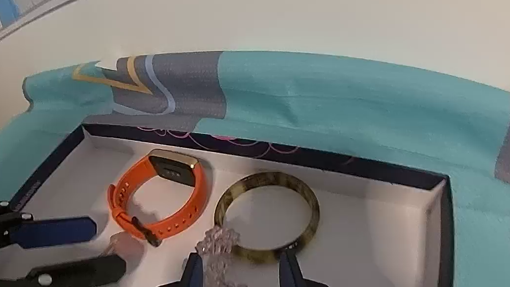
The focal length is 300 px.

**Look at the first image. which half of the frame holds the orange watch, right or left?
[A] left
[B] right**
A

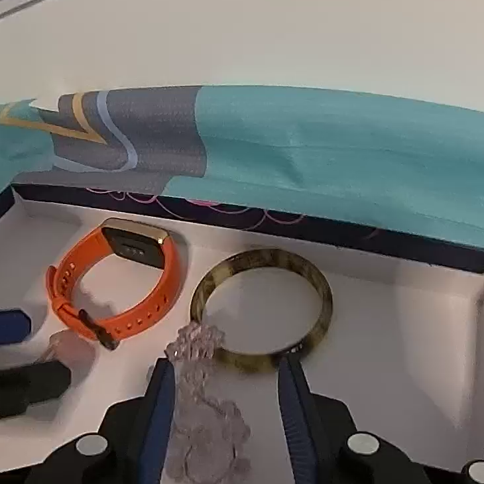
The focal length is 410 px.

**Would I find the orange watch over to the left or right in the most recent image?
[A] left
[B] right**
A

